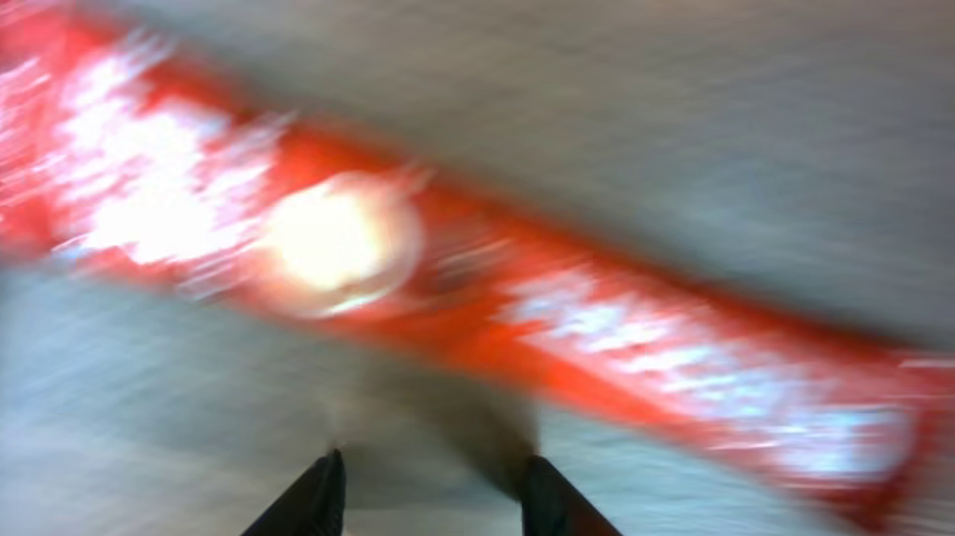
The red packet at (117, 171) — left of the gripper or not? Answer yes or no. Yes
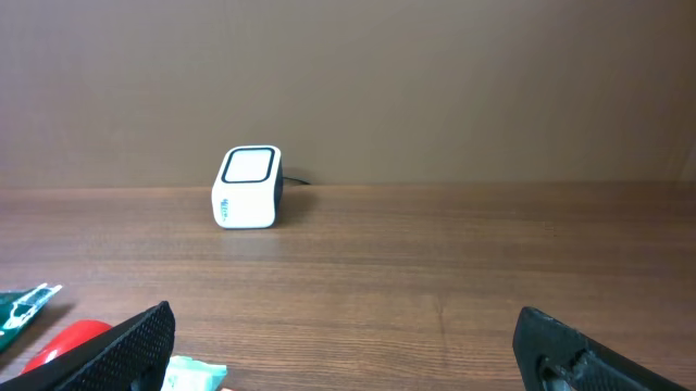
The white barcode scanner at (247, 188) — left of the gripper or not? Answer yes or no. Yes
